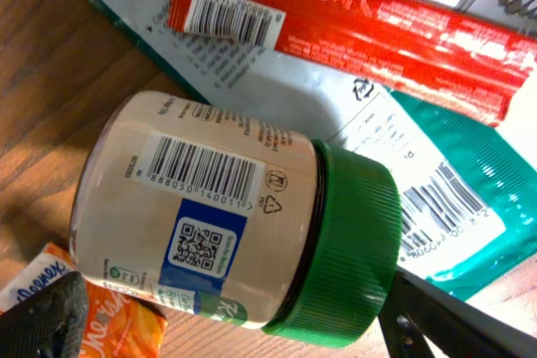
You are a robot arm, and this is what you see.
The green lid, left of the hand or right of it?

Right.

